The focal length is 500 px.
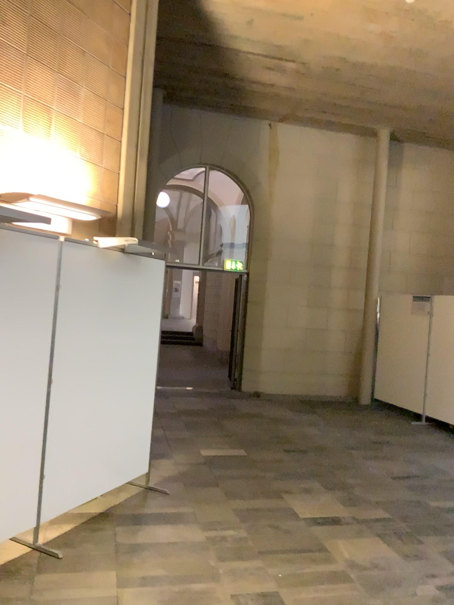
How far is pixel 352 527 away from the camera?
368 centimetres

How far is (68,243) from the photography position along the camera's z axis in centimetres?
324

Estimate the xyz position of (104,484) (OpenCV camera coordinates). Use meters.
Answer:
(-0.91, 1.40, 3.72)

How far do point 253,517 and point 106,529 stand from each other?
1.06 m

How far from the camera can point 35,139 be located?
10.6 ft

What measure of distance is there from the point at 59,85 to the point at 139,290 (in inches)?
60.9

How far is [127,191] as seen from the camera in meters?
4.06

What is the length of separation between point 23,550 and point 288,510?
1.91 metres

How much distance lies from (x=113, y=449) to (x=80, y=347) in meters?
0.93

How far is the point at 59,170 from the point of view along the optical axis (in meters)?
3.40

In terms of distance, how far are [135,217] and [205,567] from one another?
263 centimetres

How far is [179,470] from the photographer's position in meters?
4.52

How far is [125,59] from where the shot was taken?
13.0 feet

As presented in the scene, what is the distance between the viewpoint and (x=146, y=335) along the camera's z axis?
4008mm

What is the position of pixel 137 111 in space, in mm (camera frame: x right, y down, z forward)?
(-713, -1482, 4016)

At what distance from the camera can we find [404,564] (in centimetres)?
322

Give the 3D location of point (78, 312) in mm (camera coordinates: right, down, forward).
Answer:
(-986, 107, 3336)

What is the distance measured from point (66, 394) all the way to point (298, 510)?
1994 millimetres
